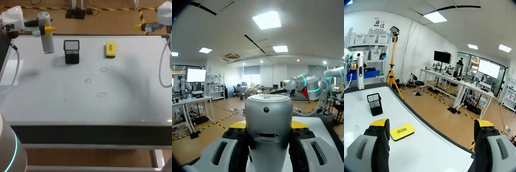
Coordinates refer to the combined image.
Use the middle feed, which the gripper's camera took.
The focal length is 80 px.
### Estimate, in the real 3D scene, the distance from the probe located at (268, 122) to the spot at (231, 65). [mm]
about 5848mm

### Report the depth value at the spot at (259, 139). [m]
about 0.065m

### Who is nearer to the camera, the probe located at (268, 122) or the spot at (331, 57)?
the probe located at (268, 122)

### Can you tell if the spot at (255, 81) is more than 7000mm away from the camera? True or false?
false

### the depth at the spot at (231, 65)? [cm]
about 530.8cm

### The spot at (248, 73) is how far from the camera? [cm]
about 550.2cm

